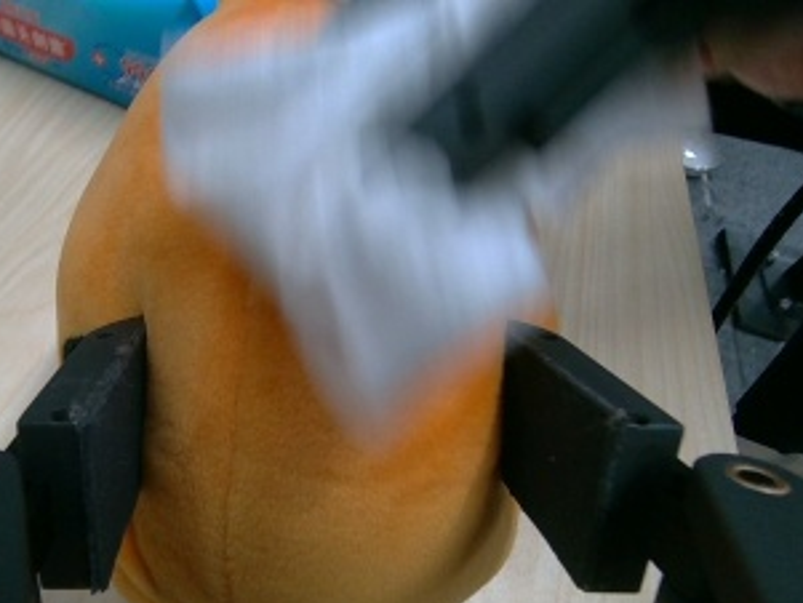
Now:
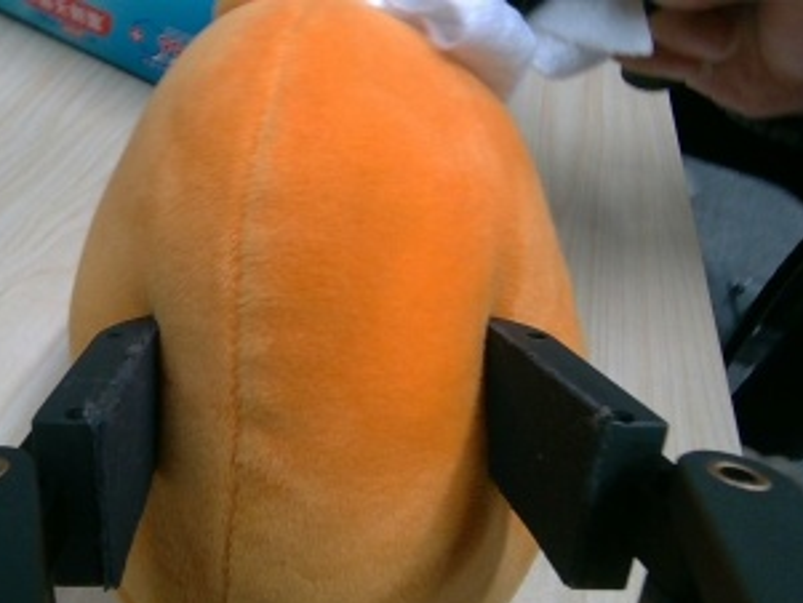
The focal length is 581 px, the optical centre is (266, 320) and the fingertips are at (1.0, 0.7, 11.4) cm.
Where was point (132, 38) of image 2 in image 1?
[95, 62]
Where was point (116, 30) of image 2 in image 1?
[78, 55]
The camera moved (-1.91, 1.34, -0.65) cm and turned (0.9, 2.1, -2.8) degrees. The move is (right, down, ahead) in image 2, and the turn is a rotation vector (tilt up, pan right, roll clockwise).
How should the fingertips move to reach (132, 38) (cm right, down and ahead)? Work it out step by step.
Match in image 1: (95, 62)
Lens distortion: small
With the camera's turn undone = (95, 62) rotated by (-0.9, -2.1, 2.8) degrees = (86, 61)
Parallax in x = 86 − 132 = -46 px
Pixels from centre = 86 − 266 = -180 px
Depth = (focal length × move right − pixels from centre × move ahead) ÷ parallax = (581 × (-1.91) − (-180) × (-0.65)) ÷ (-46) = (-1109.71 − 117) ÷ (-46) = -1226.71 ÷ (-46) = 26.7 cm
Right of the camera = (x − centre x) × depth ÷ focal length = (132 − 266) × 26.7 ÷ 581 = -6.2 cm
Down from the camera = (y − centre y) × depth ÷ focal length = (38 − 320) × 26.7 ÷ 581 = -13.0 cm
From the fingertips = (right, down, depth) − fingertips = (-6.2, -13.0, 26.7) − (1.0, 0.7, 11.4) = (-7.2, -13.7, 15.3) cm
Between the fingers? no
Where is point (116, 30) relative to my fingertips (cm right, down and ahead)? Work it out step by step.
Match in image 1: (78, 55)
Lens distortion: small
With the camera's turn undone = (78, 55) rotated by (-0.9, -2.1, 2.8) degrees = (69, 53)
Parallax in x = 69 − 116 = -47 px
Pixels from centre = 69 − 266 = -197 px
Depth = (focal length × move right − pixels from centre × move ahead) ÷ parallax = (581 × (-1.91) − (-197) × (-0.65)) ÷ (-47) = (-1109.71 − 128.05) ÷ (-47) = -1237.76 ÷ (-47) = 26.3 cm
Right of the camera = (x − centre x) × depth ÷ focal length = (116 − 266) × 26.3 ÷ 581 = -6.8 cm
Down from the camera = (y − centre y) × depth ÷ focal length = (30 − 320) × 26.3 ÷ 581 = -13.1 cm
From the fingertips = (right, down, depth) − fingertips = (-6.8, -13.1, 26.3) − (1.0, 0.7, 11.4) = (-7.8, -13.8, 14.9) cm
Between the fingers? no
